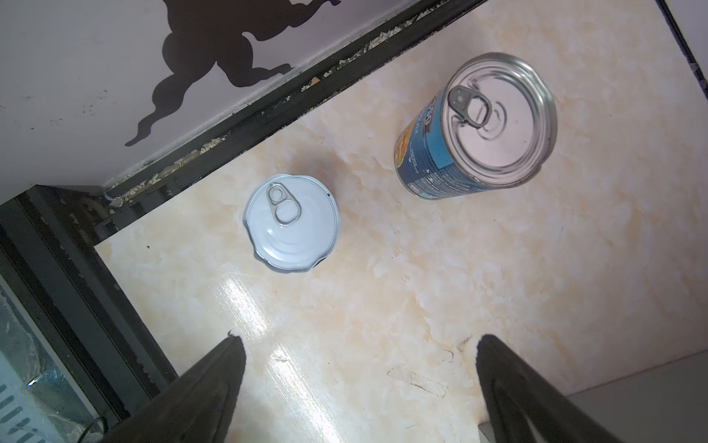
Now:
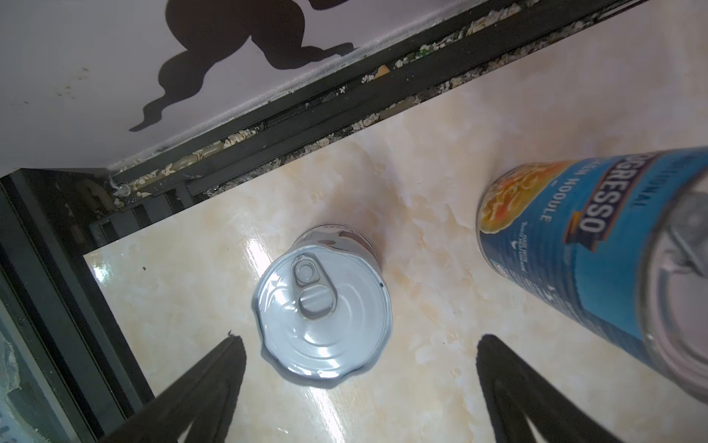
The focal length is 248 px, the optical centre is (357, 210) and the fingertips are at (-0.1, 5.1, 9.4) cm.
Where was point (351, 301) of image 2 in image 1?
[310, 208]
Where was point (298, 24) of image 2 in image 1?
[248, 51]
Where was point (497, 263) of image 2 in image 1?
[410, 182]
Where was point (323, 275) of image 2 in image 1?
[289, 194]
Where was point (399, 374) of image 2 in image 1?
[365, 289]
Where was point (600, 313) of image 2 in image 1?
[441, 163]
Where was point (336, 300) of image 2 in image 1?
[300, 209]
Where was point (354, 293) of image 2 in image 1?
[311, 203]
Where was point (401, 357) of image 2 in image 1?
[363, 275]
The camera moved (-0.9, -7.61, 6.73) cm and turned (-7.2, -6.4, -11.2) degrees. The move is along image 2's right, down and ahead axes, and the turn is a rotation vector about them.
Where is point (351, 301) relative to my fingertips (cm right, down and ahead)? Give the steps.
Match in image 1: (310, 208)
Lens distortion: small
With the camera's turn undone = (310, 208) rotated by (7.2, 6.4, 11.2) degrees = (342, 171)
Parallax in y = 171 - 301 = -130 px
Pixels from centre = 171 - 210 = -39 px
Depth = (focal length * move down - pixels from centre * move ahead) / parallax = (248 * (-7.61) - (-39) * 6.73) / (-130) = (-1887.28 - (-262.47)) / (-130) = -1624.81 / (-130) = 12.5 cm
Right of the camera: about -0.3 cm
Down from the camera: about 4.3 cm
Offset = (right, down, depth) - fingertips = (-0.3, 4.3, 12.5) - (-0.1, 5.1, 9.4) = (-0.2, -0.8, 3.1) cm
Is that point where the fingertips would close? no
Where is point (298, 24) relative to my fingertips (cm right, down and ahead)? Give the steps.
Match in image 1: (248, 51)
Lens distortion: small, but non-square pixels can throw off triangulation
Depth: about 16.4 cm
Right of the camera: about -4.0 cm
Down from the camera: about -11.5 cm
Offset = (right, down, depth) - fingertips = (-4.0, -11.5, 16.4) - (-0.1, 5.1, 9.4) = (-3.9, -16.6, 7.0) cm
Is that point where the fingertips would close? no
